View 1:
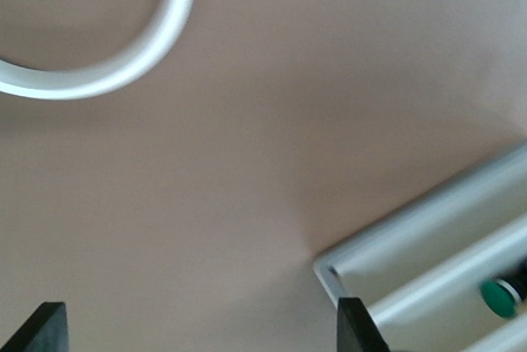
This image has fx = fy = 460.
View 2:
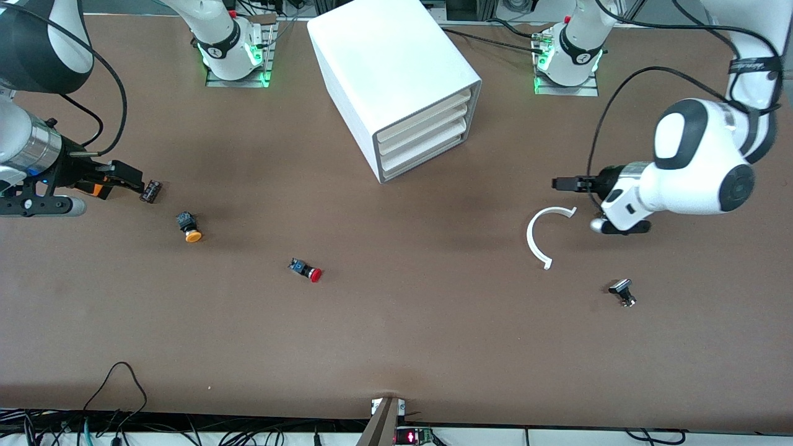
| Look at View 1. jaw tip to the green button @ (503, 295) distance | 389 mm. |
